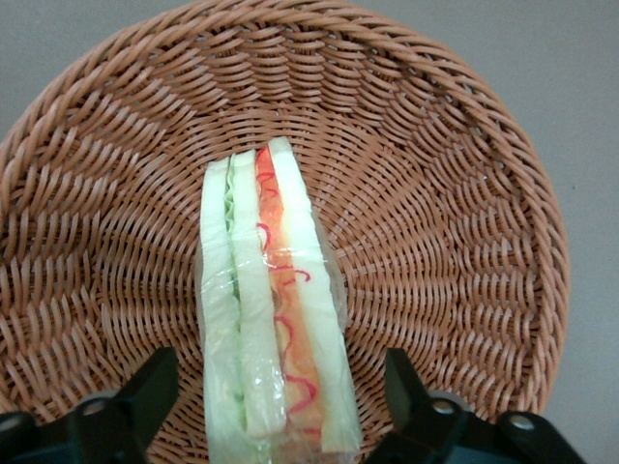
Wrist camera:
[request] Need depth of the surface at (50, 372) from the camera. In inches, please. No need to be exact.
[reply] The distance between the lens and the surface at (50, 372) is 8 inches.
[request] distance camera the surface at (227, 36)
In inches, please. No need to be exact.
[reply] The range from the camera to the surface at (227, 36) is 7 inches.
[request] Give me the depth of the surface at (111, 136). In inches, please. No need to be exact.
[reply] The surface at (111, 136) sits 8 inches from the camera.
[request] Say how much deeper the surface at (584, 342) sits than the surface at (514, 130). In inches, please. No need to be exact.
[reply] The front-to-back separation from the surface at (514, 130) back to the surface at (584, 342) is 3 inches.
